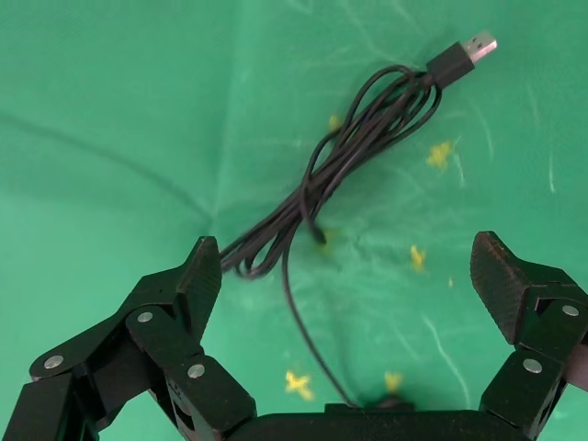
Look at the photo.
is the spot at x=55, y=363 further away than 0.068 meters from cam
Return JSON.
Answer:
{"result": true}
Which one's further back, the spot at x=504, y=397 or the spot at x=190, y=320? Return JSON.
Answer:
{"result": "spot at x=190, y=320"}
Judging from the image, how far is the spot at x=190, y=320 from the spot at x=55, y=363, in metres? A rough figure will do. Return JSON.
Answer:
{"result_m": 0.03}
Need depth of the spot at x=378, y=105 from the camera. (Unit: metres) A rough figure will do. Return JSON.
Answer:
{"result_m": 0.20}
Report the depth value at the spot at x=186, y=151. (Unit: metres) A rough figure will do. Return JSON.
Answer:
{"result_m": 0.20}
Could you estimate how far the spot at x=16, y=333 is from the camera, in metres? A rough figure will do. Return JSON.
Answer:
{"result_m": 0.21}
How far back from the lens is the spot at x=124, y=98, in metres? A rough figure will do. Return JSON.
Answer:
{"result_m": 0.19}
